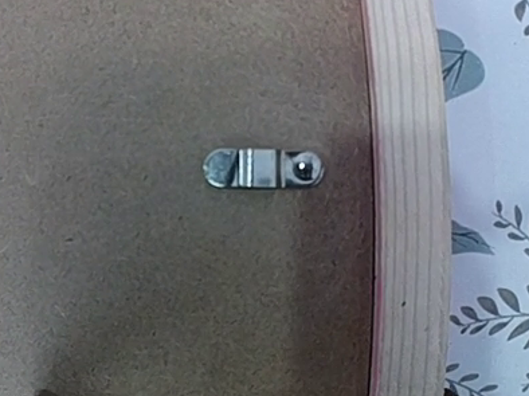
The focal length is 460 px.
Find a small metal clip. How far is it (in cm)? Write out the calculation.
Position in the image: (228, 168)
Edge pixels: (204, 169), (322, 169)
Apparent size = 322 - 204 = 118 px
Real size: about 2.6 cm
Depth = focal length * real size / apparent size = 460 * 2.6 / 118 = 10.1 cm
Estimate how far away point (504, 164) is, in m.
0.096
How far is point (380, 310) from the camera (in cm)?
9.1
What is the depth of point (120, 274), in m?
0.104
